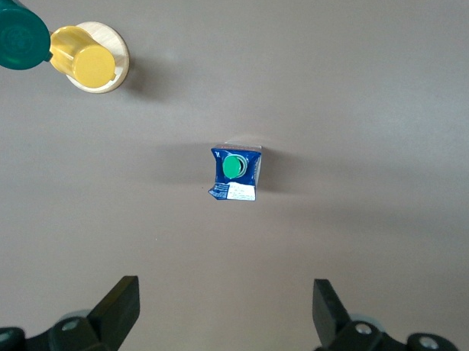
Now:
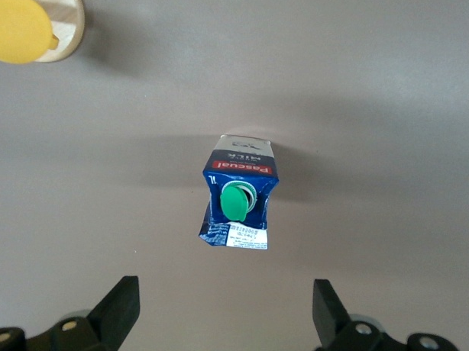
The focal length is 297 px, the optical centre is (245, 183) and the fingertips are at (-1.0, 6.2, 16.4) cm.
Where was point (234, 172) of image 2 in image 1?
[232, 150]
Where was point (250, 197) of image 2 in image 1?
[242, 164]
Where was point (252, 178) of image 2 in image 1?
[244, 152]
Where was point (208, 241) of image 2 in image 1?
[215, 195]
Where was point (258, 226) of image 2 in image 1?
[248, 183]
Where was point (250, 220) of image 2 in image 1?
[243, 180]
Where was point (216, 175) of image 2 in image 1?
[220, 151]
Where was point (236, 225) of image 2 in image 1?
[233, 184]
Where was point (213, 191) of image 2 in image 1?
[218, 162]
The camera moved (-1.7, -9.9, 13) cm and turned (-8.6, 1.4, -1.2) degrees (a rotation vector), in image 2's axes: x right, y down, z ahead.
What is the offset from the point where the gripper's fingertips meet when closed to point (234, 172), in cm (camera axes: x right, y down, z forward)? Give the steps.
Same point in image 1: (232, 150)
Lens distortion: small
With the camera's turn undone = (232, 150) rotated by (8.6, -1.4, 1.2) degrees = (225, 103)
Parallax in y = 103 - 172 = -69 px
Pixels from centre = 103 - 183 = -80 px
Depth = (focal length * move down - pixels from centre * move ahead) / parallax = (297 * (-9.9) - (-80) * 13) / (-69) = (-2940.3 - (-1040)) / (-69) = -1900.3 / (-69) = 27.5 cm
Right of the camera = (x - centre x) * depth / focal length = (234 - 245) * 27.5 / 297 = -1.0 cm
Down from the camera = (y - centre y) * depth / focal length = (172 - 183) * 27.5 / 297 = -1.0 cm
Offset = (right, down, depth) - fingertips = (-1.0, -1.0, 27.5) - (-1.0, 6.2, 16.4) = (0.0, -7.2, 11.1) cm
Between the fingers? no
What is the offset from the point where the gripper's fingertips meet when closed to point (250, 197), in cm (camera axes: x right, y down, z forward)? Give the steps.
Same point in image 1: (242, 164)
Lens distortion: small
With the camera's turn undone = (242, 164) rotated by (8.6, -1.4, 1.2) degrees = (235, 118)
Parallax in y = 118 - 197 = -79 px
Pixels from centre = 118 - 183 = -65 px
Depth = (focal length * move down - pixels from centre * move ahead) / parallax = (297 * (-9.9) - (-65) * 13) / (-79) = (-2940.3 - (-845)) / (-79) = -2095.3 / (-79) = 26.5 cm
Right of the camera = (x - centre x) * depth / focal length = (250 - 245) * 26.5 / 297 = 0.4 cm
Down from the camera = (y - centre y) * depth / focal length = (197 - 183) * 26.5 / 297 = 1.2 cm
Offset = (right, down, depth) - fingertips = (0.4, 1.2, 26.5) - (-1.0, 6.2, 16.4) = (1.4, -5.0, 10.1) cm
Between the fingers? no
